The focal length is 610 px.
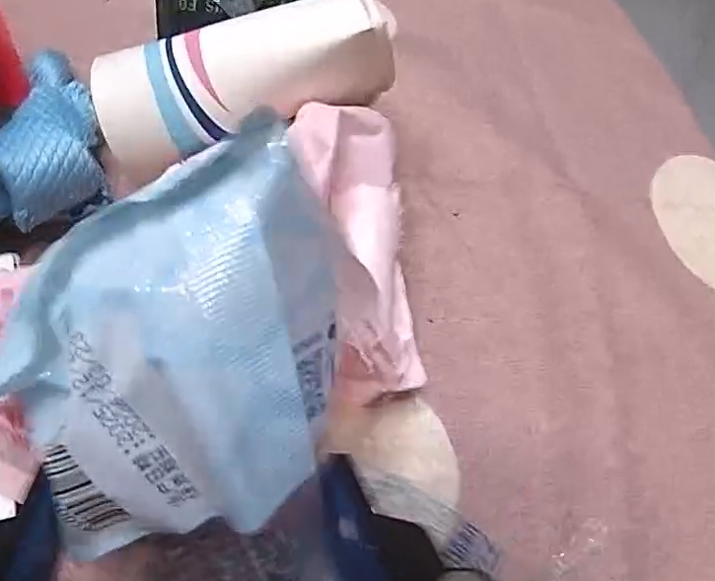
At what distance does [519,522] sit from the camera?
15.1cm

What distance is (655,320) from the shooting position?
0.186 meters

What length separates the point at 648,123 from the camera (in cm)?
23.7

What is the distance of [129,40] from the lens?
25.0cm

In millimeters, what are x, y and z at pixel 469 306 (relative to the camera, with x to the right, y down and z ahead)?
(35, 5, 184)

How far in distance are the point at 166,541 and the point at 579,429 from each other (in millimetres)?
118

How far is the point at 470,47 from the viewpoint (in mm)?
253

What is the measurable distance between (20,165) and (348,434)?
0.126 m

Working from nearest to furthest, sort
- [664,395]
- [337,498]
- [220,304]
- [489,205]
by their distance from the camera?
[220,304] → [337,498] → [664,395] → [489,205]

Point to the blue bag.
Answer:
(180, 358)

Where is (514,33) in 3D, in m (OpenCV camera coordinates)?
(0.079, -0.118, 0.262)

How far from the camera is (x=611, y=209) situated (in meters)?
0.209

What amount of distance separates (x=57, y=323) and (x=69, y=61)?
212 mm

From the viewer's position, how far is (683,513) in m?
0.153

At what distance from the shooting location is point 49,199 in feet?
0.564

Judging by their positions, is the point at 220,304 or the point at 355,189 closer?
the point at 220,304

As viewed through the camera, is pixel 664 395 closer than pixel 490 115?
Yes

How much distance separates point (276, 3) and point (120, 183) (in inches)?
3.44
